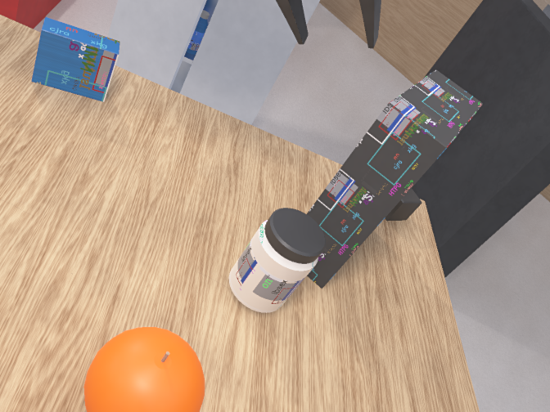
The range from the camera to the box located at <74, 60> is 58.7 centimeters.
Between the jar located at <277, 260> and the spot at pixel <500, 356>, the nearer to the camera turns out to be the jar located at <277, 260>.
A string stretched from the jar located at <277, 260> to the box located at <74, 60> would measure 33.5 centimeters.
